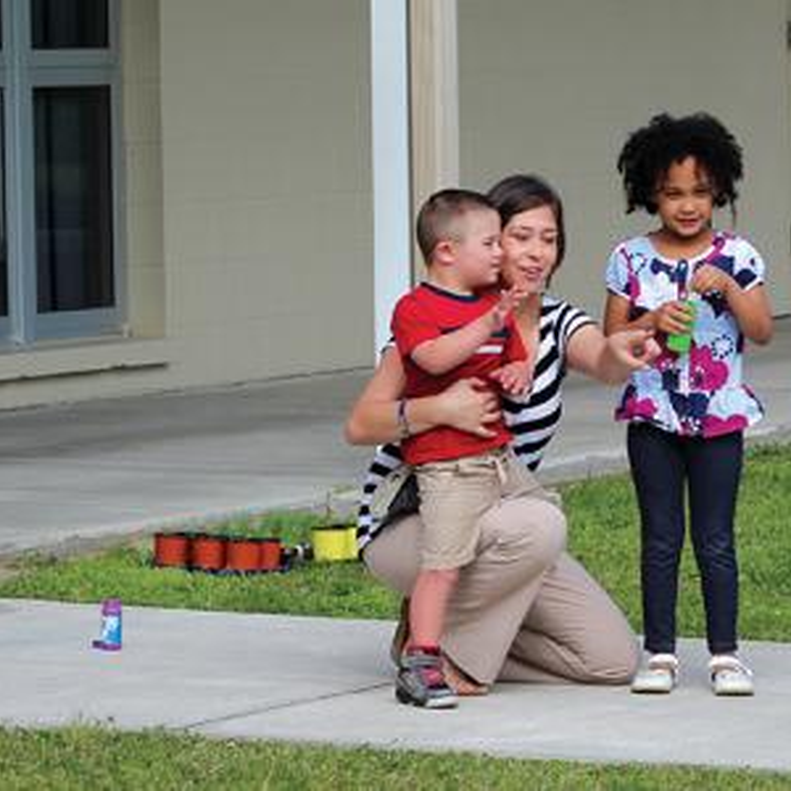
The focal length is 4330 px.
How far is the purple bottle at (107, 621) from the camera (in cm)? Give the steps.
Edge pixels: (108, 598), (108, 651)
Real span ≈ 14.7 cm
Span in the image = 651 - 598 = 53 px
Depth = focal length * real span / span in the image = 4330 * 14.7 / 53 = 1201.0 cm
